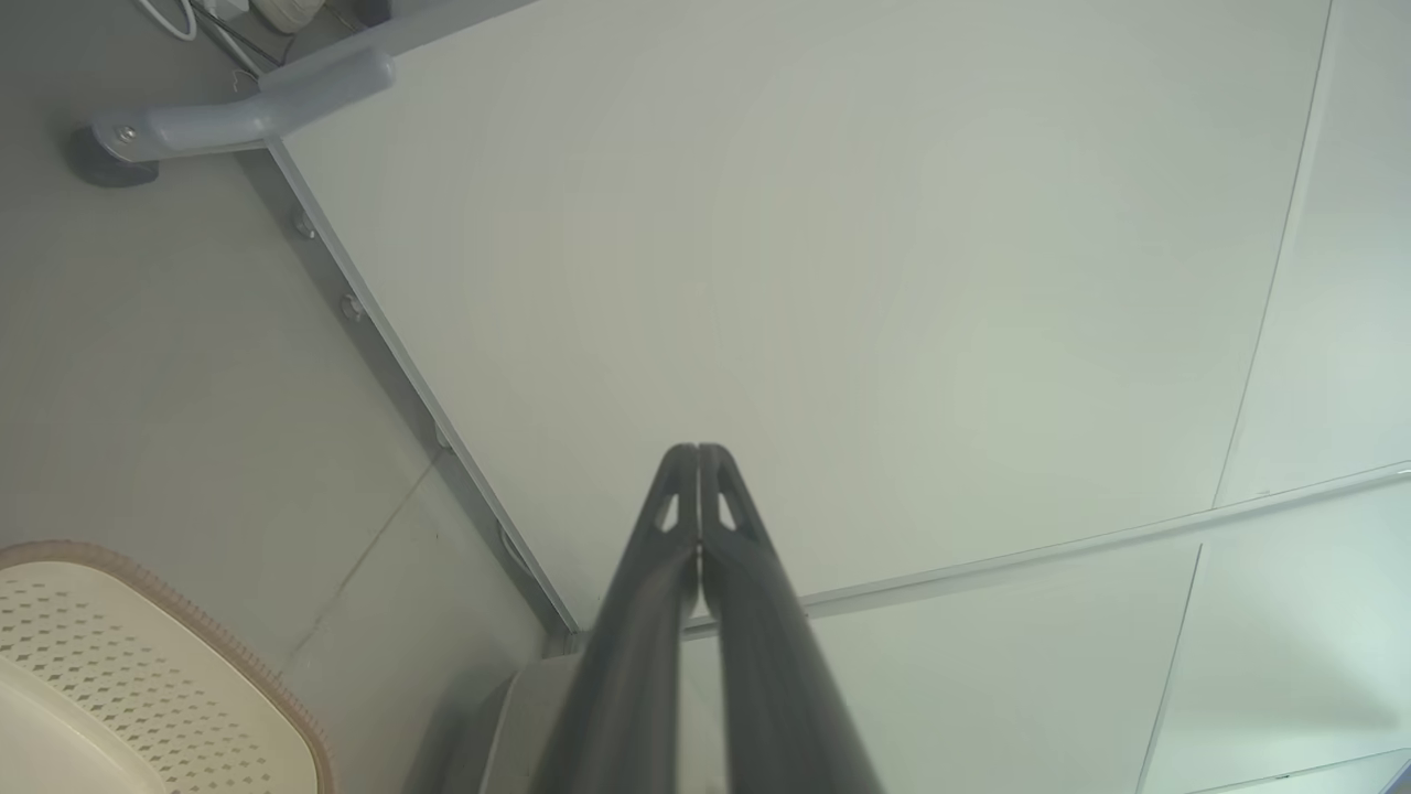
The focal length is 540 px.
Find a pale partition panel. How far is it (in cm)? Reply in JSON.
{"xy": [828, 275], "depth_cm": 63.7}
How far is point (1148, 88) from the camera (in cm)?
50.9
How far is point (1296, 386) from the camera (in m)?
0.664
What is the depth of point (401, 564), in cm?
69.9
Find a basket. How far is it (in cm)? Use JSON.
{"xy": [121, 651], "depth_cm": 31.8}
